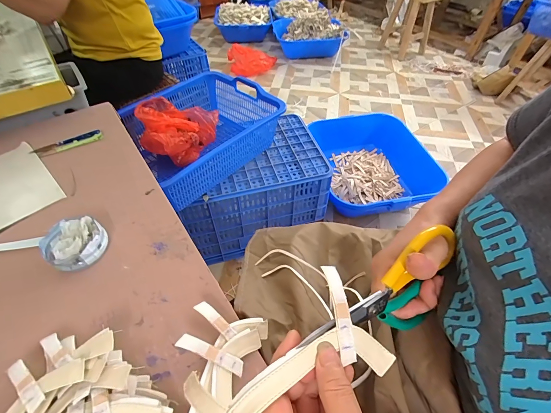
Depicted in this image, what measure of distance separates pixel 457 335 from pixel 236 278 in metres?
0.955

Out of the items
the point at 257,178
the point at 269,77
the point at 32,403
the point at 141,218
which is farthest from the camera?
the point at 269,77

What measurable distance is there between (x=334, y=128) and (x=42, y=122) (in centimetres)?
120.6

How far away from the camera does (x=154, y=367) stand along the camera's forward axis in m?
0.294

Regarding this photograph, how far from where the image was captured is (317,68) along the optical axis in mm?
2269

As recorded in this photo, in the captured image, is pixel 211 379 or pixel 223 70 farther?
pixel 223 70

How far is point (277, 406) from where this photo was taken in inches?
7.10

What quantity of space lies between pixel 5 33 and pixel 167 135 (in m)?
0.410

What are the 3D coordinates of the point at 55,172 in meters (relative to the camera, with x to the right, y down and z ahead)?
(-0.367, -0.056, 0.472)

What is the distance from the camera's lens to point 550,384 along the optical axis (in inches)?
6.34

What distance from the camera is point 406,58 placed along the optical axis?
234.3 cm

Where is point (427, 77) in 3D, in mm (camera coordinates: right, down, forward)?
(1165, -991, 2169)

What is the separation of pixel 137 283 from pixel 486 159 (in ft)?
1.523

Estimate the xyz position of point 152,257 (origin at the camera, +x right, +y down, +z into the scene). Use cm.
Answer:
(-16.4, 6.8, 37.7)

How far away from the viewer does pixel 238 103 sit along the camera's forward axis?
3.537 ft

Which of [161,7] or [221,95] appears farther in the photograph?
[161,7]

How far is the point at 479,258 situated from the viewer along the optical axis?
0.234m

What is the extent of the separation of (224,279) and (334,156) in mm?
854

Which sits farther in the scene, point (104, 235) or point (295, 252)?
point (295, 252)

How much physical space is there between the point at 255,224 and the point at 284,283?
620mm

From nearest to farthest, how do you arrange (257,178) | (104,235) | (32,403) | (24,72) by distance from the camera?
(32,403) → (104,235) → (24,72) → (257,178)

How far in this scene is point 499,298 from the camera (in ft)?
0.685

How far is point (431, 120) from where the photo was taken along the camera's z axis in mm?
1793
